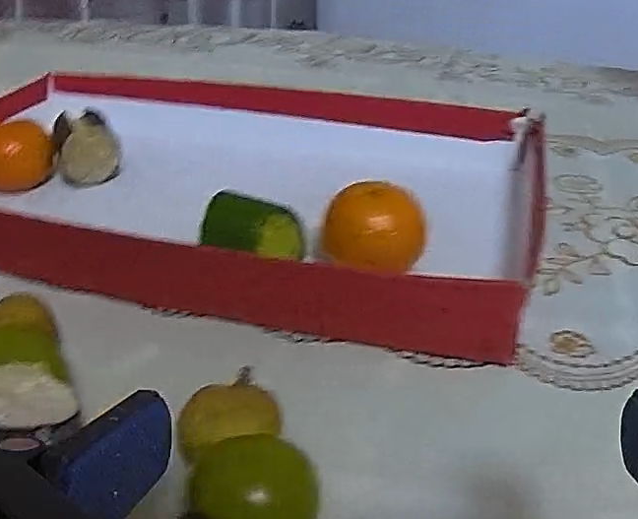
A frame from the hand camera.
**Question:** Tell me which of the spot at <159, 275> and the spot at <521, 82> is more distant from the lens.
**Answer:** the spot at <521, 82>

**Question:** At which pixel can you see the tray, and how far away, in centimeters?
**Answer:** <248, 282>, 26.4 centimeters

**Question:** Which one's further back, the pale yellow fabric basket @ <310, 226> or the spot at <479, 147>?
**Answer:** I can't see the pale yellow fabric basket here.

